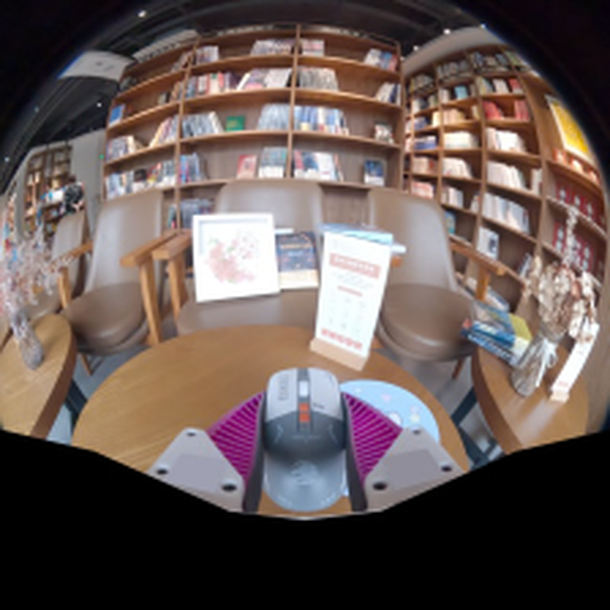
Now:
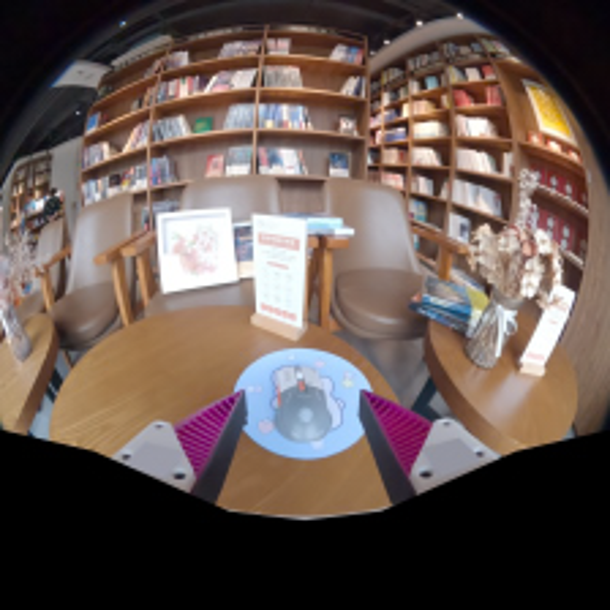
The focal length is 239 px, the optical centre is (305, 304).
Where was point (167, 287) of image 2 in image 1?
[201, 295]
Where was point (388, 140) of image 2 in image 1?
[418, 148]
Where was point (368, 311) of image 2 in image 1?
[414, 332]
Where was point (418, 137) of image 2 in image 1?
[448, 147]
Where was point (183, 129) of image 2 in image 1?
[214, 126]
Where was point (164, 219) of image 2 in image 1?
[201, 221]
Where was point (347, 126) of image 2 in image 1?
[382, 133]
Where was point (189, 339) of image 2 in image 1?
[240, 363]
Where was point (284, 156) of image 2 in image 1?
[320, 161]
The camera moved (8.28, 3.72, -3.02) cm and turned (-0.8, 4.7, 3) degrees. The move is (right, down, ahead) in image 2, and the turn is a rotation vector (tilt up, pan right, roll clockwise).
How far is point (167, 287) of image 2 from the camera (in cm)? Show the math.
In image 1: (201, 295)
Lens distortion: too large to triangulate
Depth: about 72.5 cm
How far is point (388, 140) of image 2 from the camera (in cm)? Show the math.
In image 1: (418, 148)
Lens distortion: too large to triangulate
Depth: about 269.0 cm
